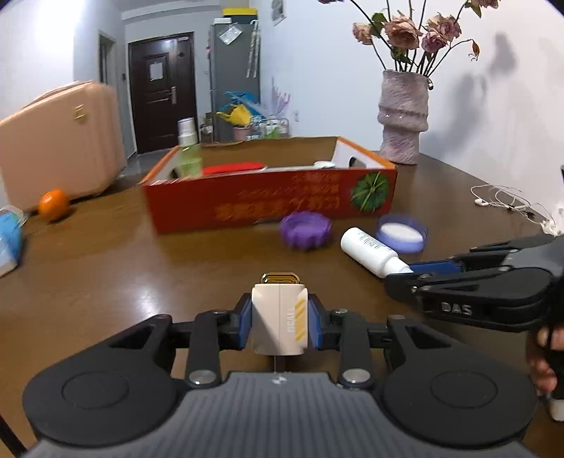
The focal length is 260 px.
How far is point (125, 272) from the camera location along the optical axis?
0.802 feet

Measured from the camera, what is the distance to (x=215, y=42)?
2.24m

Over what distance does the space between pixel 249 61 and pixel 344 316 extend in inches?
122.13

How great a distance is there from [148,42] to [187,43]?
2.304ft

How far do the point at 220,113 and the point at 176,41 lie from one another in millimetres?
2408

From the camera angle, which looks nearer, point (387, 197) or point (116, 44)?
point (387, 197)

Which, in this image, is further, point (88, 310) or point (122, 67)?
point (122, 67)

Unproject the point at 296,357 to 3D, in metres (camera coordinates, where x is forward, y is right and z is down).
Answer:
(0.170, 0.011, 0.085)

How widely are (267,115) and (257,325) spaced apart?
241.0 cm

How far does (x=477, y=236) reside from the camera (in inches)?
11.87

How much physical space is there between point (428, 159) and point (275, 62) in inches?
77.86

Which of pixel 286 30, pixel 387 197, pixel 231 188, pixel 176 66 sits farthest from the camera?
pixel 176 66

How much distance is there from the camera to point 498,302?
0.320ft

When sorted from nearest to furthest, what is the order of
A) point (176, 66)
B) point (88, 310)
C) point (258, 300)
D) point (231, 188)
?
point (258, 300) → point (88, 310) → point (231, 188) → point (176, 66)

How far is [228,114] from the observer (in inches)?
100.44

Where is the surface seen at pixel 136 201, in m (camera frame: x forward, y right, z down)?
(0.407, -0.251, -0.060)

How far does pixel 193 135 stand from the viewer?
0.35 m

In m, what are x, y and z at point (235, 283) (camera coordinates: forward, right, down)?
(0.237, -0.041, 0.044)

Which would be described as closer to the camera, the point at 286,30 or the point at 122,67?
the point at 286,30

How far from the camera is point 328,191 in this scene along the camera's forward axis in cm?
31.4

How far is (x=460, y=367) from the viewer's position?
53 mm

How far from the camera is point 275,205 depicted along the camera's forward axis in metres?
0.31

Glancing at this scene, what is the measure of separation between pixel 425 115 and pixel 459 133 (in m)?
0.17
